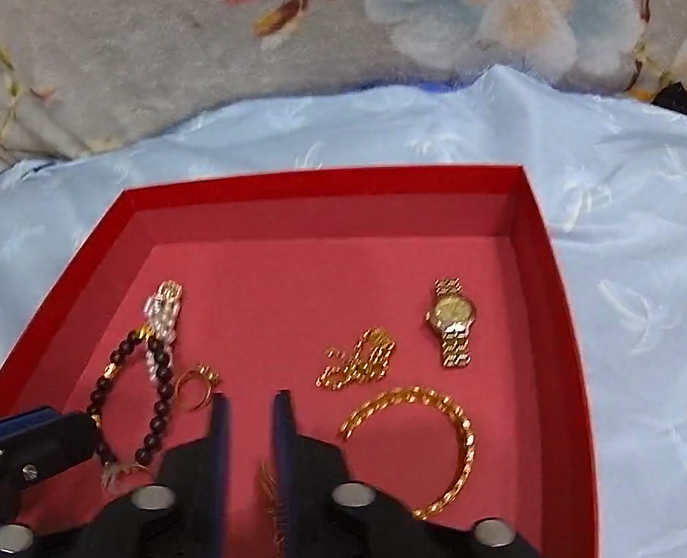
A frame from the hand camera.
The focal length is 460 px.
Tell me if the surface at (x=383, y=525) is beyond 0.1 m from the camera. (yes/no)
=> No.
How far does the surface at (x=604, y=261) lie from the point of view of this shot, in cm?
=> 22.8
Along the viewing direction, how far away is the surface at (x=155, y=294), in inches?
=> 9.8
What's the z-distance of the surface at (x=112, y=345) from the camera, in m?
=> 0.234
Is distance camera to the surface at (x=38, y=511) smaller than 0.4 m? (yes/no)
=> Yes.
